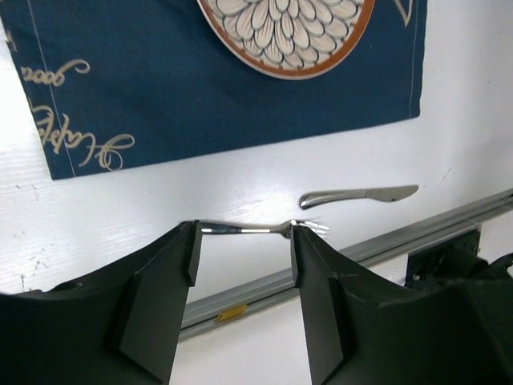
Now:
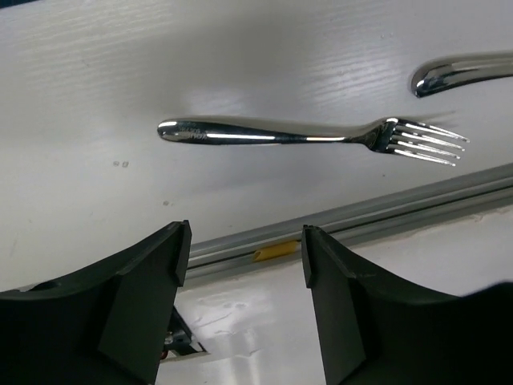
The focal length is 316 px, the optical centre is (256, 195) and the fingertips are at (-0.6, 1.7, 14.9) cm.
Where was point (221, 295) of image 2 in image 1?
[196, 350]
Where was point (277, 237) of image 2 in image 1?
[233, 303]
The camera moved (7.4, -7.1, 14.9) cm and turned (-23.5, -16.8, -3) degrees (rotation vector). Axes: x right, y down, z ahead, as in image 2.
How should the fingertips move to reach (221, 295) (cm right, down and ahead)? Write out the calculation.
Match in image 1: (196, 350)
Lens distortion: small
With the camera's turn undone = (196, 350) rotated by (23.5, 16.8, 3) degrees = (288, 207)
Disparity in y = 207 - 295 = -88 px
Pixels from centre = 207 - 195 = 12 px
Depth = (focal length * move down - pixels from centre * move ahead) / disparity = (316 * (-7.1) - 12 * 14.9) / (-88) = (-2243.6 - 178.8) / (-88) = -2422.4 / (-88) = 27.5 cm
Right of the camera = (x - centre x) * depth / focal length = (221 - 256) * 27.5 / 316 = -3.0 cm
Down from the camera = (y - centre y) * depth / focal length = (295 - 195) * 27.5 / 316 = 8.7 cm
Offset = (right, down, depth) - fingertips = (-3.0, 8.7, 27.5) - (-0.6, 1.7, 14.9) = (-2.4, 7.0, 12.6) cm
If I closed now, would that point be between the fingertips? no
